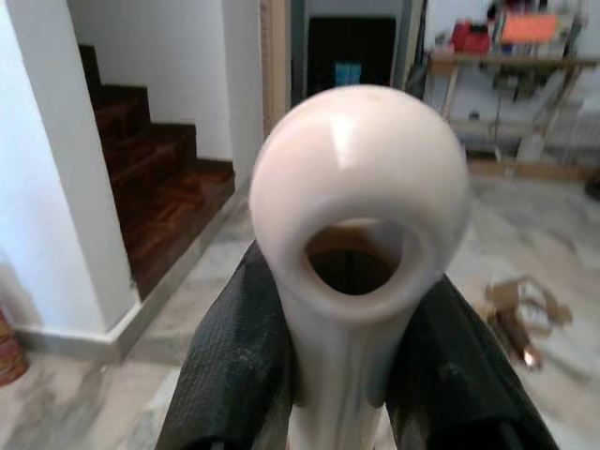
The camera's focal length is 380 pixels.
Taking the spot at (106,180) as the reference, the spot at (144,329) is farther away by 21.5 cm.
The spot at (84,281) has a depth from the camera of 90.1 cm.
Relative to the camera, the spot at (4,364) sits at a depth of 93.8 cm.
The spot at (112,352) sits 100.1 cm from the camera.
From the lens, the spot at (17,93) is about 72.4 cm away.
